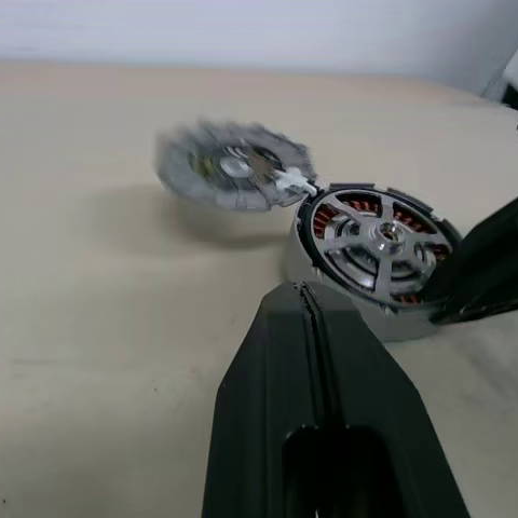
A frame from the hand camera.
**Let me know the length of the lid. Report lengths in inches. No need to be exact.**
around 3 inches

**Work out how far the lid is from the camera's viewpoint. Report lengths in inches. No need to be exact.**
around 9 inches

